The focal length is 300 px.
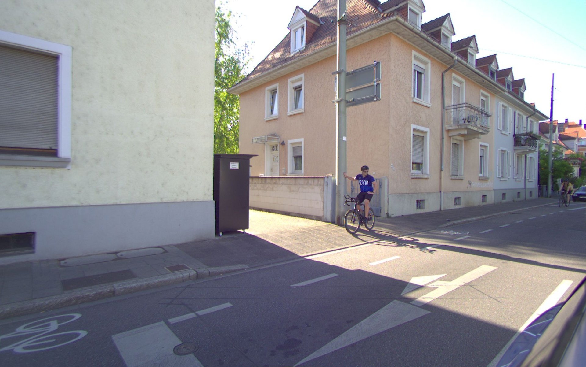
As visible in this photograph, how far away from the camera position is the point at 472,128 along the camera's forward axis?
51.6 feet

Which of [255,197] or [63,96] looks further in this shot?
[255,197]

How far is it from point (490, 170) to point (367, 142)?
11883mm

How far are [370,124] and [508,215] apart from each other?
7.69 metres

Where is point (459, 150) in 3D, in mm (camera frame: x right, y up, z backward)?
(9544, 1586, -16971)

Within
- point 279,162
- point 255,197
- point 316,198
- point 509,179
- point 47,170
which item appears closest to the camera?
point 47,170

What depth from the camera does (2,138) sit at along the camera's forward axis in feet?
16.3

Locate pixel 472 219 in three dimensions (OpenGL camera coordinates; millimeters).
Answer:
(7377, -1516, -12223)

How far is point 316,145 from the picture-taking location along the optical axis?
15.2m

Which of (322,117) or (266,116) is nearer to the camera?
(322,117)

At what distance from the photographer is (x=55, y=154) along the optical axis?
214 inches

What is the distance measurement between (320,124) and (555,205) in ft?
54.4

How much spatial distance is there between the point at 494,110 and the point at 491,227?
1342 centimetres

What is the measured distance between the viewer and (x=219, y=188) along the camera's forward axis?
7.46 m

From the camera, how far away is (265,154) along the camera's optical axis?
61.1 ft

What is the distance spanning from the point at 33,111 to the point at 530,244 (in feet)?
35.4

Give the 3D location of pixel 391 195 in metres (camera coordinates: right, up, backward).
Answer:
(4.09, -0.59, -12.13)

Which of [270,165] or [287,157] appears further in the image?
[270,165]

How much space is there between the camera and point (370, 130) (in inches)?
505

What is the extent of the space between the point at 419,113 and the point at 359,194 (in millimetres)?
6550

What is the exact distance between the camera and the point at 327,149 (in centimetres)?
1466

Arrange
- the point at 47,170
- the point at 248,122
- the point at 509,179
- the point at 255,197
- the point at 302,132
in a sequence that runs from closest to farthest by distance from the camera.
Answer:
the point at 47,170 < the point at 255,197 < the point at 302,132 < the point at 248,122 < the point at 509,179

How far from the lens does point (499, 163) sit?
820 inches
